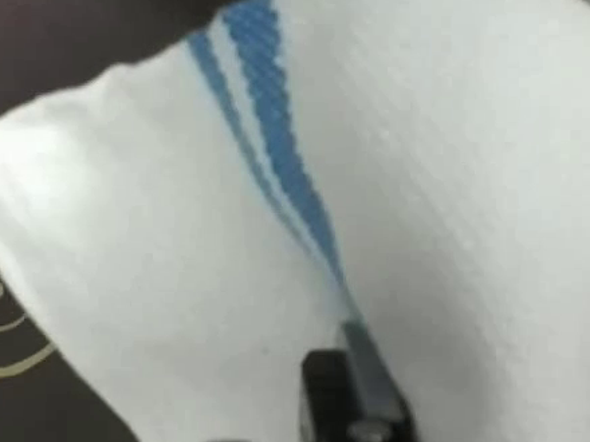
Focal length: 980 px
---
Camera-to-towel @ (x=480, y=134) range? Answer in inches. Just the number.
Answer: 5.2
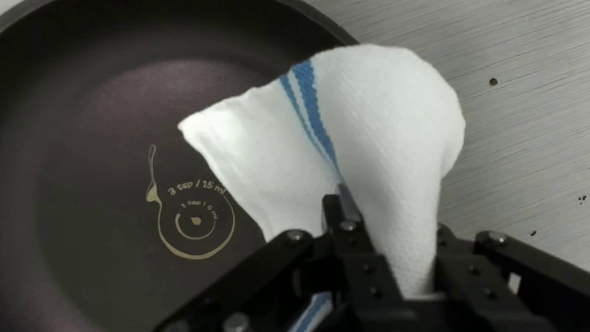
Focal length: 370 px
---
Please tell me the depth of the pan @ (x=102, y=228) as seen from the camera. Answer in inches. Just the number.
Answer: 10.9
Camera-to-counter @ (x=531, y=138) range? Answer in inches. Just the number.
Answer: 11.6
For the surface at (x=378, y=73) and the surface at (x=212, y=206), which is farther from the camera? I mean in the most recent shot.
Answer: surface at (x=212, y=206)
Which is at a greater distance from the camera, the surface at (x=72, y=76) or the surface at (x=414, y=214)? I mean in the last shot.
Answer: surface at (x=72, y=76)
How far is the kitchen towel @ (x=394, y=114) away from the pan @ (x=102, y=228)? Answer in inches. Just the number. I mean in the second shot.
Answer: 9.5
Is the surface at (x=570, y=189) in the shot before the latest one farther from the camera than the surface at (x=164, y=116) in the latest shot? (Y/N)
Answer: N
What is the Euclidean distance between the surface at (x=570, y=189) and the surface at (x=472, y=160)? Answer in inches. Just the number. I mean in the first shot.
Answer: 0.5
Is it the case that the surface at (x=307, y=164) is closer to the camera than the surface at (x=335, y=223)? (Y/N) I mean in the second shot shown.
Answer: N
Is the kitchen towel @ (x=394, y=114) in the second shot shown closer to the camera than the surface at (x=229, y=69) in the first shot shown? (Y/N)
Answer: Y
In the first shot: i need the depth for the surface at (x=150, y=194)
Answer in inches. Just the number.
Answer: 6.8
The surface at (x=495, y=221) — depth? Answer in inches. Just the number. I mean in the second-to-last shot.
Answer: 5.0
